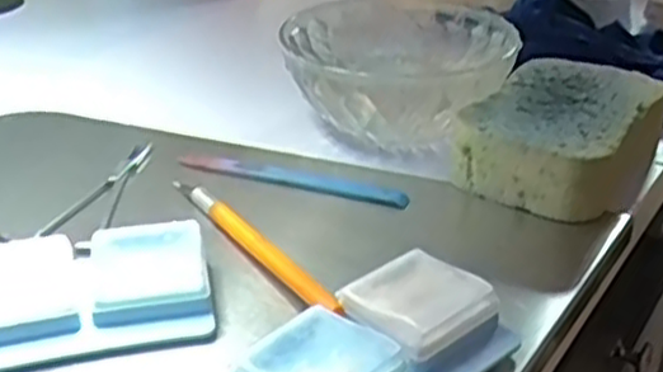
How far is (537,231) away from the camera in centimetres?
37.9

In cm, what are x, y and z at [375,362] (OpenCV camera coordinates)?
(1.4, 5.5, 26.4)

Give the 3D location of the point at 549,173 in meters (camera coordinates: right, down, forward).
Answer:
(0.094, -0.005, 0.359)

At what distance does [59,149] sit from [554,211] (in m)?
0.25

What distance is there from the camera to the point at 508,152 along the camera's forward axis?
367mm

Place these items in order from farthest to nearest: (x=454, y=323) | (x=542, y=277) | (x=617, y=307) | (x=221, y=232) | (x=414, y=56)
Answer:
1. (x=617, y=307)
2. (x=414, y=56)
3. (x=542, y=277)
4. (x=221, y=232)
5. (x=454, y=323)

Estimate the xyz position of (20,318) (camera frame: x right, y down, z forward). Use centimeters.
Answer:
(-10.7, 4.5, 29.4)

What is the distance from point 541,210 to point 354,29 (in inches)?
6.55

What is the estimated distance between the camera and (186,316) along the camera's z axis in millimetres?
299

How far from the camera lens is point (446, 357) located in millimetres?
280

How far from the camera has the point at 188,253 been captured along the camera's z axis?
0.31 metres

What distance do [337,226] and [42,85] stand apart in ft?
0.89

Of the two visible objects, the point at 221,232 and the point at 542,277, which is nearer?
the point at 221,232

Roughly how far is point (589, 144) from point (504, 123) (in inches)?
1.55

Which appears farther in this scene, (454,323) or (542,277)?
(542,277)

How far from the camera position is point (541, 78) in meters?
0.43

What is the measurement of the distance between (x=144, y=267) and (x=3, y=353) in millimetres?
54

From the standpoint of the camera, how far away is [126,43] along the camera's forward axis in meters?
0.60

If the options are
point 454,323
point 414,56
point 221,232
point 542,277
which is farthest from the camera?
point 414,56

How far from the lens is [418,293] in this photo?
0.29 m

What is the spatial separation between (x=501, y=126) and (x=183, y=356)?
0.18 metres

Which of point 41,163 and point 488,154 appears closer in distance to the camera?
point 488,154

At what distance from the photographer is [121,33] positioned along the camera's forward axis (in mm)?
609
